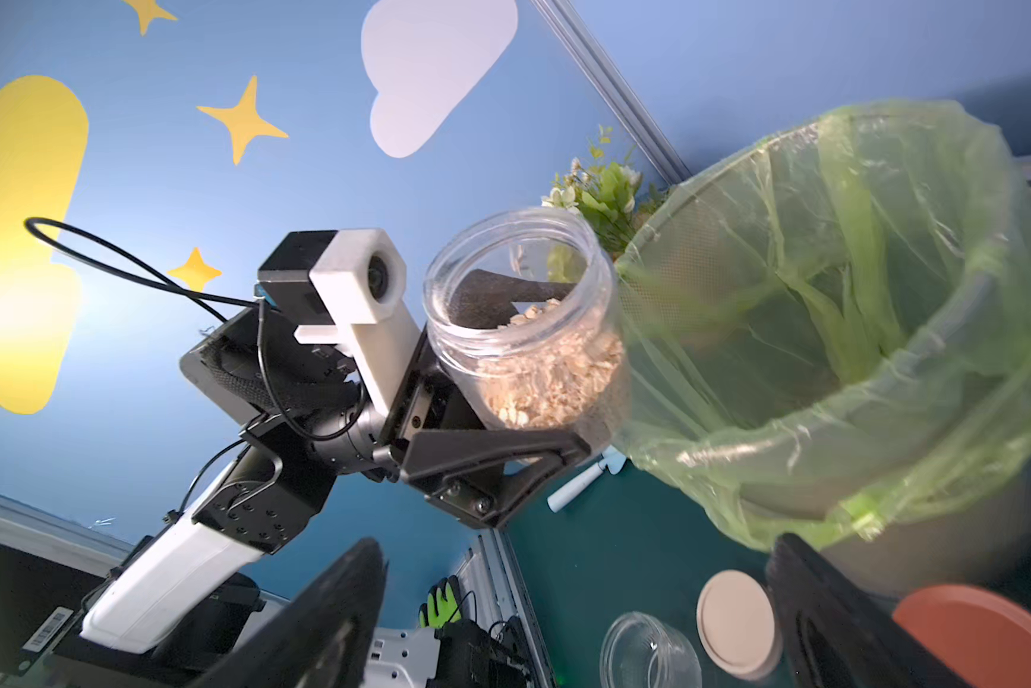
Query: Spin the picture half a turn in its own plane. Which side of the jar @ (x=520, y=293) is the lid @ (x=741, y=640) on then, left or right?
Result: Left.
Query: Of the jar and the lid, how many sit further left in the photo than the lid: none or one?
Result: One.
